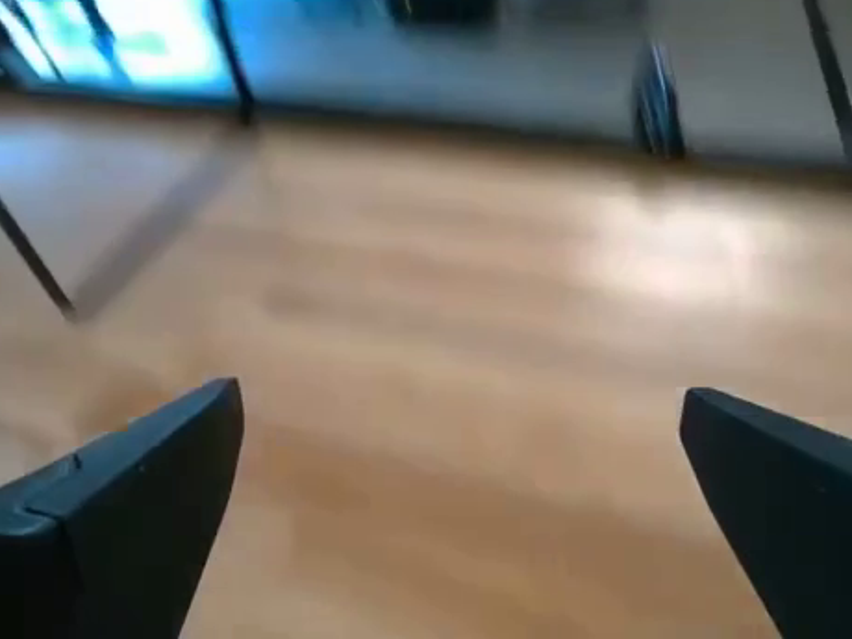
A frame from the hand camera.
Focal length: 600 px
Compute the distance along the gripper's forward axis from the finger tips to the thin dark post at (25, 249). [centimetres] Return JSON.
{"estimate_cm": 19}
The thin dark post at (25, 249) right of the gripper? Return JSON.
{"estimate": false}
